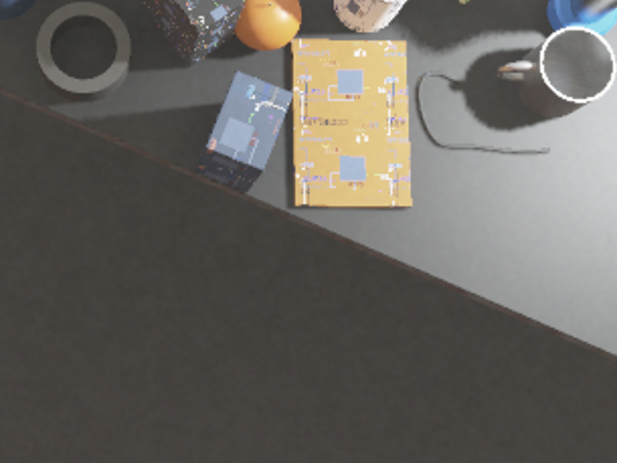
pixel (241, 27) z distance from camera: 142 cm.
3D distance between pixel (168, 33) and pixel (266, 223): 83 cm.
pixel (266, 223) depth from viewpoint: 223 cm.
